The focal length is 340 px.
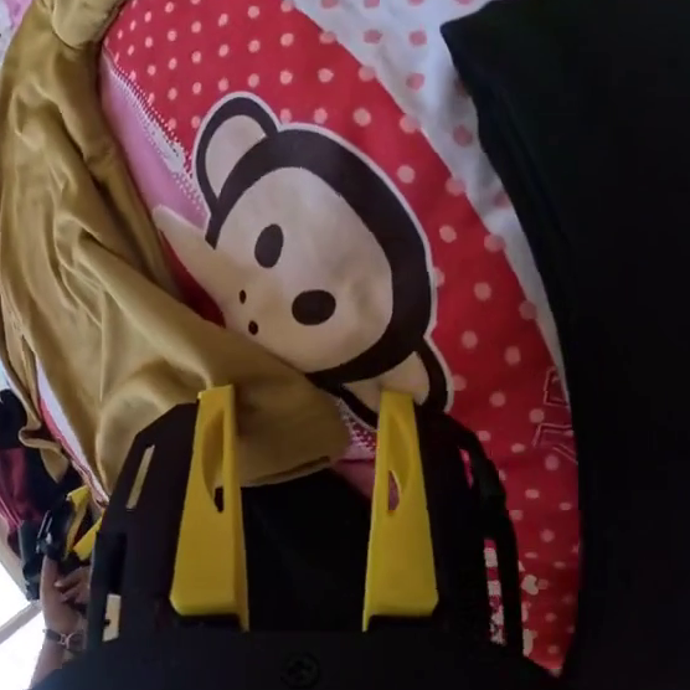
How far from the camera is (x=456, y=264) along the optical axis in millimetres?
151

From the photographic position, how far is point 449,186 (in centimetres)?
14.0

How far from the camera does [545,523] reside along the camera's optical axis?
16.3 cm

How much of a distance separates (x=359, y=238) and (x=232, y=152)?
0.09 m

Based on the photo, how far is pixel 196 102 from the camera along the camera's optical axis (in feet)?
0.57

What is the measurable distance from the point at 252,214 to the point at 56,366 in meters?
0.39

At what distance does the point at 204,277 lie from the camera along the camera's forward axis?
21.3cm

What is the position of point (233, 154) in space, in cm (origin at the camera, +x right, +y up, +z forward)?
(-5.8, 10.9, 17.5)

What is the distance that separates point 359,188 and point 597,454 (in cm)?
14.9

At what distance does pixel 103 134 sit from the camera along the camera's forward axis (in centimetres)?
20.7

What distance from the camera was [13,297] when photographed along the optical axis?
0.33 meters

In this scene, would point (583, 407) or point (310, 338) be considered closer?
point (583, 407)

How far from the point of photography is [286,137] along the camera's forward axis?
16.0 centimetres

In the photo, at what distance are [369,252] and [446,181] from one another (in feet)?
0.16

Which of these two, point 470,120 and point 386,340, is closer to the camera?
point 470,120

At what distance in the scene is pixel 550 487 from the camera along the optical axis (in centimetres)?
15.9

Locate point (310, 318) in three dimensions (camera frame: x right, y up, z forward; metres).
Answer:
(-0.018, 0.014, 0.184)

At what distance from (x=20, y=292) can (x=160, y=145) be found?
13.50 inches

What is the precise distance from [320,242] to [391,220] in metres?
0.04

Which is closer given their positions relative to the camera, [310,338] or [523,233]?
[523,233]

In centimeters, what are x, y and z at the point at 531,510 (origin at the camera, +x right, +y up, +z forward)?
(10.8, -8.7, 16.5)
